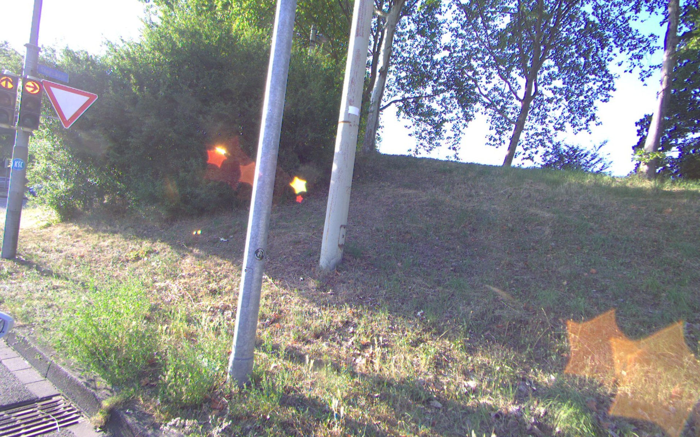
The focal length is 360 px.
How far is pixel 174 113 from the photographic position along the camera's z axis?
27.5ft

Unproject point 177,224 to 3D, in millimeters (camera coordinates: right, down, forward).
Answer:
(-4087, -91, 8426)

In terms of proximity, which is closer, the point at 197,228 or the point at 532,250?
the point at 532,250

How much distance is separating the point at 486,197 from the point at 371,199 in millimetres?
2971

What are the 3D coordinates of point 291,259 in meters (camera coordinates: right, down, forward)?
(-1.01, 0.50, 6.04)

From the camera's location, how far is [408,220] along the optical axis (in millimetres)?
7905

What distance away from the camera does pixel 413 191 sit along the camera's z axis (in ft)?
33.5

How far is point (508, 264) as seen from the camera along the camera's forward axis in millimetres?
5880

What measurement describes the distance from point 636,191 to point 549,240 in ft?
12.8

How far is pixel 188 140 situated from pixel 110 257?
340 cm

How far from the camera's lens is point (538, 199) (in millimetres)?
8972

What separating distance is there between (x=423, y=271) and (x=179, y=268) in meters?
4.11

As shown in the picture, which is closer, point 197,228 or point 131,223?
point 197,228

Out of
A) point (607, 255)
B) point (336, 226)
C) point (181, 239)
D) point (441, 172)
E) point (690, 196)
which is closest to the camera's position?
point (336, 226)

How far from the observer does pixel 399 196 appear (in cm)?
969

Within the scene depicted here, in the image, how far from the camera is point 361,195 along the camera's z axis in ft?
32.6

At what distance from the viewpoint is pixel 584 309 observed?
4372mm

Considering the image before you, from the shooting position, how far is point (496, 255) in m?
6.25

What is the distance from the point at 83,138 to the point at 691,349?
38.2 feet

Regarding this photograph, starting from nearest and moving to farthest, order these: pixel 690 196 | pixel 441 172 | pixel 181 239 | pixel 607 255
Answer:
pixel 607 255 < pixel 181 239 < pixel 690 196 < pixel 441 172

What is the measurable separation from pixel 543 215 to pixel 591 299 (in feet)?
11.2

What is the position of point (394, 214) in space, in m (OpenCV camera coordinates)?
(0.99, -0.31, 8.32)

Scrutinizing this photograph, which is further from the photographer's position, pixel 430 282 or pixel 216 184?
pixel 216 184
